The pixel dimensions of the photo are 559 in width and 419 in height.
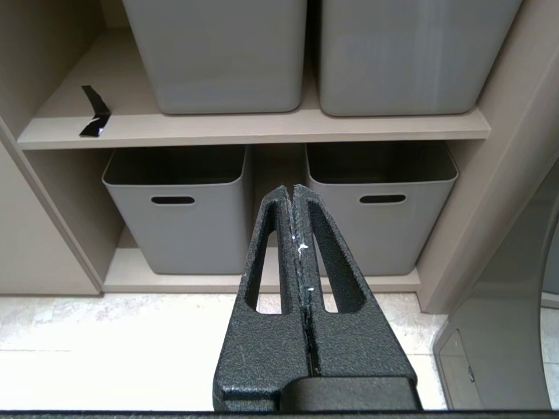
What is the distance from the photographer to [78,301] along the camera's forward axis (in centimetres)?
89.4

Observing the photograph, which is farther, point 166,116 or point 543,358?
point 166,116

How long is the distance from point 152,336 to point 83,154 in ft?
1.418

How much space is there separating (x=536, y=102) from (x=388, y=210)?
30.3cm

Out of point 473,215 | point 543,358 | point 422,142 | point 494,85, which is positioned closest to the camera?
point 543,358

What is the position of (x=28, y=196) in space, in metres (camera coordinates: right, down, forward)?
(-0.449, -0.022, 0.646)

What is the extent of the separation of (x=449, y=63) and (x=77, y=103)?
0.618 m

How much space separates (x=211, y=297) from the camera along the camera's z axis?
3.009 ft

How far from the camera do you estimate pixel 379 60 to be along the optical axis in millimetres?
541

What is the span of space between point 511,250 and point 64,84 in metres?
0.833

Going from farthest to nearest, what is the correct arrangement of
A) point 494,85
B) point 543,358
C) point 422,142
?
point 422,142 → point 494,85 → point 543,358

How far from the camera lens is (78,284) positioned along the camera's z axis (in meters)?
0.857

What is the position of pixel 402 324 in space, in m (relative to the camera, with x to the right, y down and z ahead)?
(0.283, 0.267, 0.886)

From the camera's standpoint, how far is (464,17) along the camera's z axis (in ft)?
1.638

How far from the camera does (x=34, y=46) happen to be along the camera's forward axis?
628 millimetres

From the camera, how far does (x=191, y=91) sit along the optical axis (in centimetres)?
58.9

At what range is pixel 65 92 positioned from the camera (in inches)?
27.00

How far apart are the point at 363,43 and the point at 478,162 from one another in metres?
0.295

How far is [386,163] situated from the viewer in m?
0.966

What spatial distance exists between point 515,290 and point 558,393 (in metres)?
0.138

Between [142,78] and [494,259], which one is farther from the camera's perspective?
[142,78]

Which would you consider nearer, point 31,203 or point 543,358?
point 543,358

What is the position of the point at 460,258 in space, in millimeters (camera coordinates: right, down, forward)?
(360, 98, 768)
